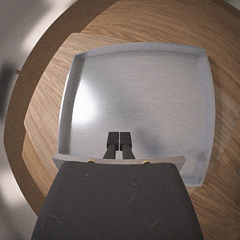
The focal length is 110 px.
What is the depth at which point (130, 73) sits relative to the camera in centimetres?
19.4

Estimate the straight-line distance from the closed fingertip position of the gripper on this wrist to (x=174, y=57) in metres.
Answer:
0.190

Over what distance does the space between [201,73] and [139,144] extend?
7.29 inches

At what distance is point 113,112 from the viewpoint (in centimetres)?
19.9

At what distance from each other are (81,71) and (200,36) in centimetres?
32.5

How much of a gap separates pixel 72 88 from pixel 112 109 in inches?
4.98

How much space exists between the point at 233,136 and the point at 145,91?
0.212m

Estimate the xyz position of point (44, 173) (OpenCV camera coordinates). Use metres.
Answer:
(-0.260, 0.185, 0.267)

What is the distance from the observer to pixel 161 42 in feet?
0.517

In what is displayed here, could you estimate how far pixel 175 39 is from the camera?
170mm

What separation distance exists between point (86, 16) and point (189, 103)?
9.042ft

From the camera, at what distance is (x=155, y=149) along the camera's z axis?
0.170m

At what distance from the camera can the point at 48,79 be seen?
0.288m

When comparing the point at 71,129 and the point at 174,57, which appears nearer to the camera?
the point at 174,57

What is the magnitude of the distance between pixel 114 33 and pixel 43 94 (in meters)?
0.298

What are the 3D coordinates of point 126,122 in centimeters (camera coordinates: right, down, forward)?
(1.2, 0.5, 18.9)

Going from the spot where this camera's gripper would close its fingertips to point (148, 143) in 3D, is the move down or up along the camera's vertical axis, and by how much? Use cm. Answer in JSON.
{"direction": "down", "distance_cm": 2.4}

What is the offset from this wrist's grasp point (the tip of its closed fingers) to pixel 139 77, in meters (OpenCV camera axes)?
(0.039, -0.096, 0.078)

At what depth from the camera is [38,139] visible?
28.1 cm

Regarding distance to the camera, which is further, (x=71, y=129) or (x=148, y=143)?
(x=71, y=129)

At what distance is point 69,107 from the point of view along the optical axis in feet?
0.773

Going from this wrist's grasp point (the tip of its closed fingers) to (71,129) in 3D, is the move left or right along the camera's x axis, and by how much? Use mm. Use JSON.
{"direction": "left", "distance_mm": 112}

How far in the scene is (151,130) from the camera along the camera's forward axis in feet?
0.573

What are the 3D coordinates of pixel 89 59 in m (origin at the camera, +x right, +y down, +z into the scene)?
(-0.078, -0.155, 0.231)
